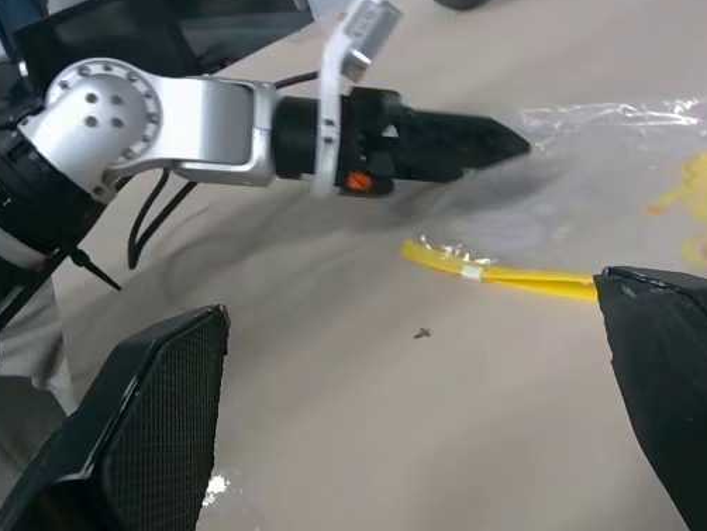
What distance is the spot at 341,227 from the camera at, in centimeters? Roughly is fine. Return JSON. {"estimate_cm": 37}
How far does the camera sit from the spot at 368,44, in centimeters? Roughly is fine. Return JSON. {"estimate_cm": 31}
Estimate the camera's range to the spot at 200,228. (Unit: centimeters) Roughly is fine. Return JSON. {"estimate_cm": 42}
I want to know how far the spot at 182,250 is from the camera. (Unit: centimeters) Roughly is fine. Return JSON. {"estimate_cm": 40}
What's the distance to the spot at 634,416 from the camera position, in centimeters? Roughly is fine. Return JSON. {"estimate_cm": 9}
